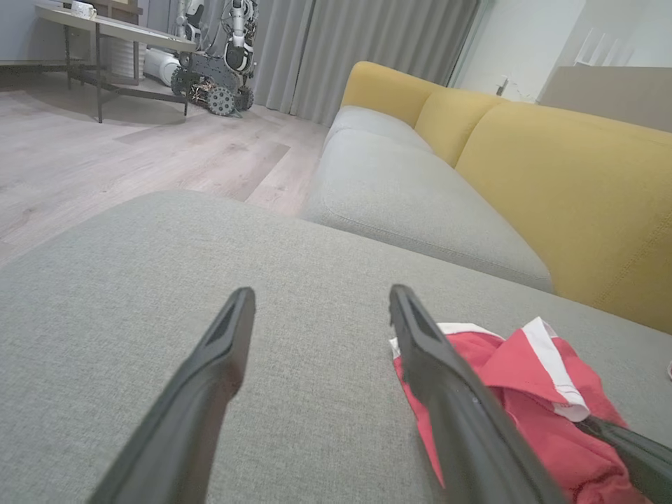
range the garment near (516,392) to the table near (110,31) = 2.12 meters.
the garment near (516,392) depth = 0.23 meters.
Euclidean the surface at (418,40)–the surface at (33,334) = 3.73 meters.
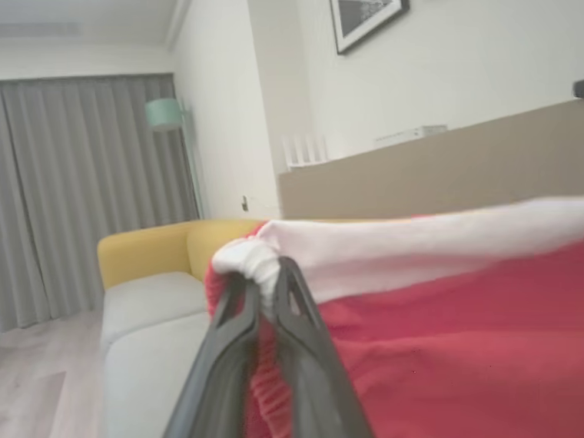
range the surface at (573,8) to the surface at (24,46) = 3.54 meters.
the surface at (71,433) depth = 1.33 meters.
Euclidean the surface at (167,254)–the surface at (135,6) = 1.90 meters.
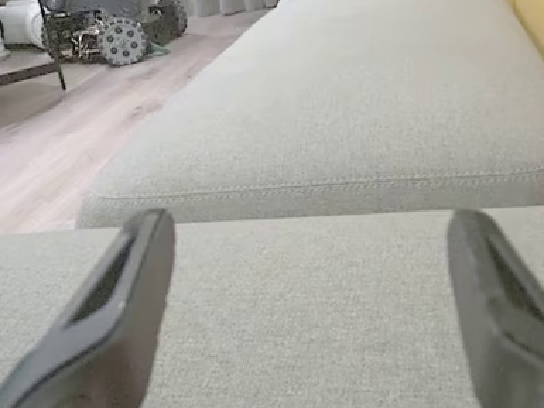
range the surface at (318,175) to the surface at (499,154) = 0.18 meters.
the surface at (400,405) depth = 0.31 meters.
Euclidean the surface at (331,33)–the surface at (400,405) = 0.92 meters.
